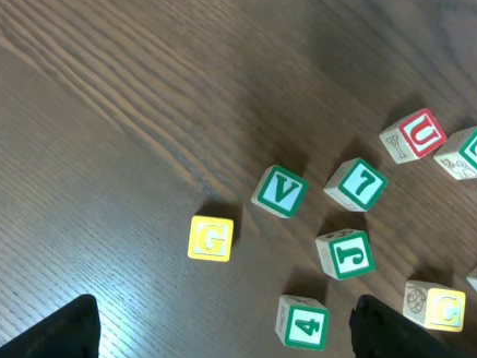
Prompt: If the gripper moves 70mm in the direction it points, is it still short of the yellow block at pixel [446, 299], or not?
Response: yes

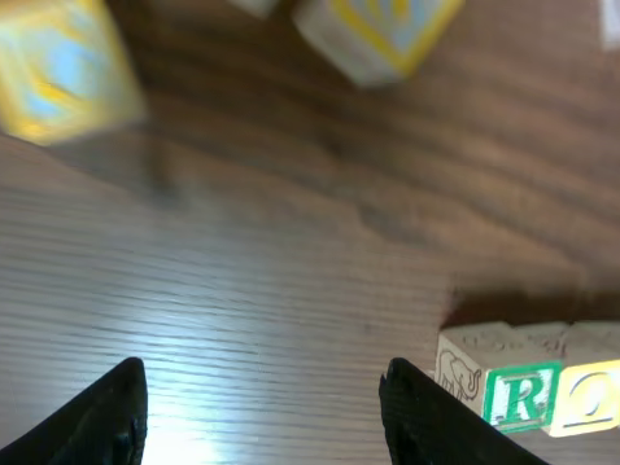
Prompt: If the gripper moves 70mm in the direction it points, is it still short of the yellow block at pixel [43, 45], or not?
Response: no

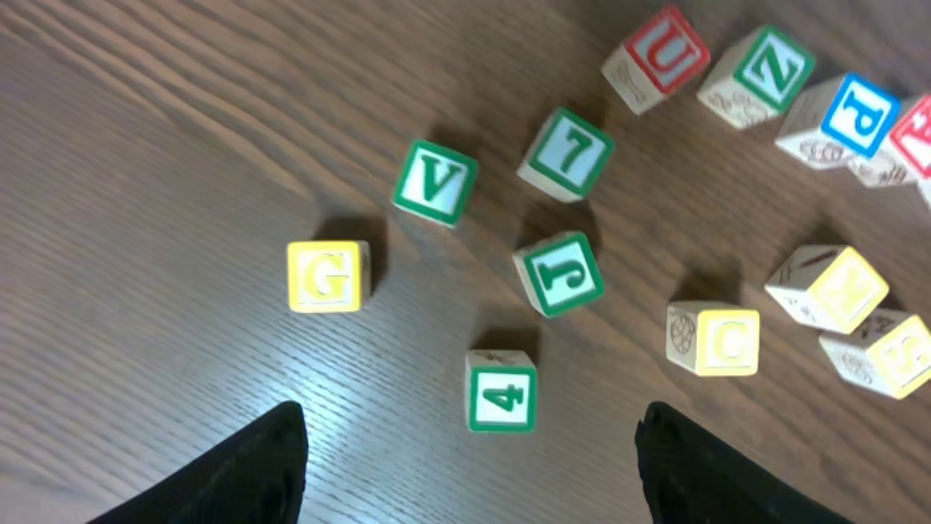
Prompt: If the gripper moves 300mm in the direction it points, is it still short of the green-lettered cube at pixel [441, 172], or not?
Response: no

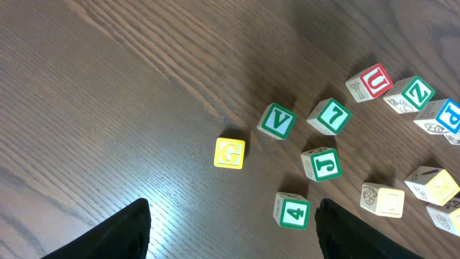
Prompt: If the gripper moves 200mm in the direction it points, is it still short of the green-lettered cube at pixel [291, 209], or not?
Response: no

